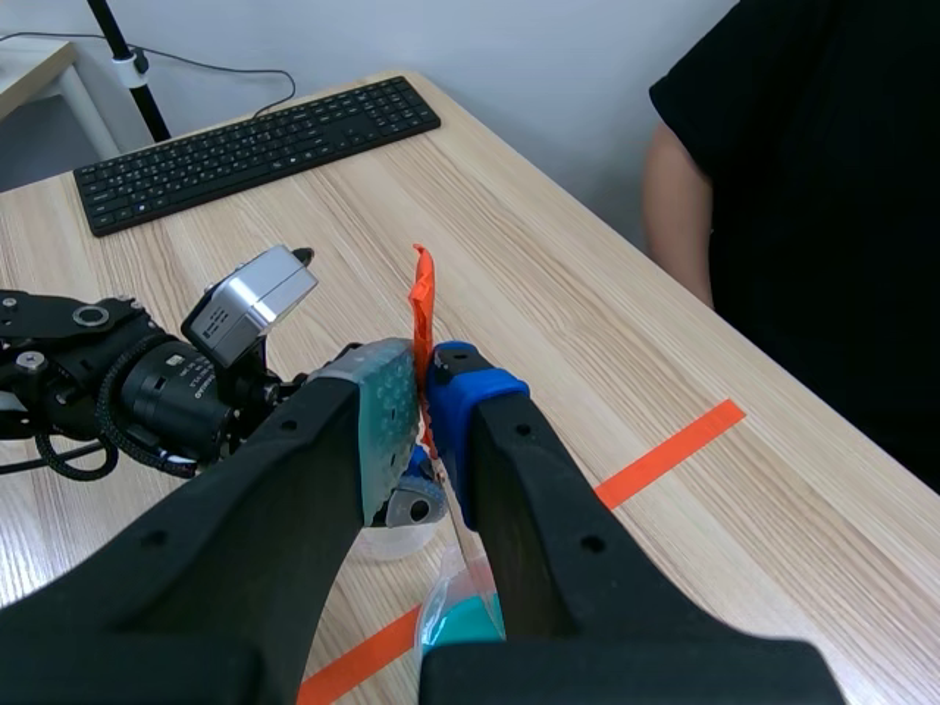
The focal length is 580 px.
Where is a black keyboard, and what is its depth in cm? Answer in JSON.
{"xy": [132, 190], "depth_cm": 63.3}
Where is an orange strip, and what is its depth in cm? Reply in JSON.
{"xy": [384, 646], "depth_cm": 37.0}
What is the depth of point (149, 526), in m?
0.065
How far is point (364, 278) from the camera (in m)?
0.572
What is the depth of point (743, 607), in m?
0.385
